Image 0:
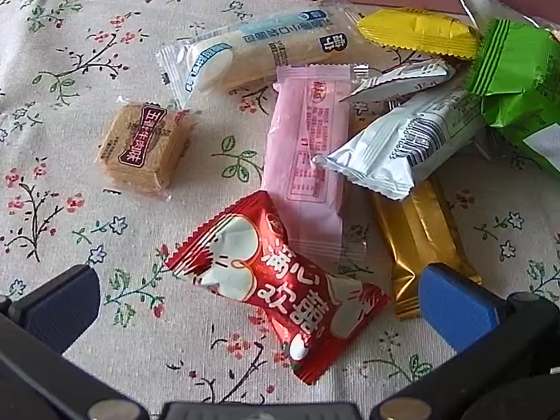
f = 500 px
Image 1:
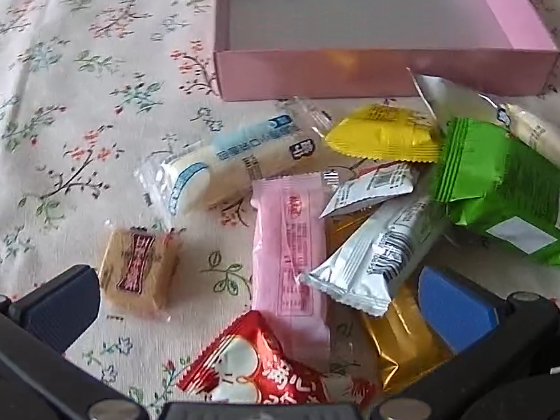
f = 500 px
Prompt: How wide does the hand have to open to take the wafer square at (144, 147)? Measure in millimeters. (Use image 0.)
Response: 39 millimeters.

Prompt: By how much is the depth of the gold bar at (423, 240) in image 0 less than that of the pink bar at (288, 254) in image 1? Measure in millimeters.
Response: 34 millimeters.

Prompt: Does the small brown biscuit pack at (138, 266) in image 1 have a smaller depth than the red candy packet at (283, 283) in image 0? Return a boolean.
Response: False

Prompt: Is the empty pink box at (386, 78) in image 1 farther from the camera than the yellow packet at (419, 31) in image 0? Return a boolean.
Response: True

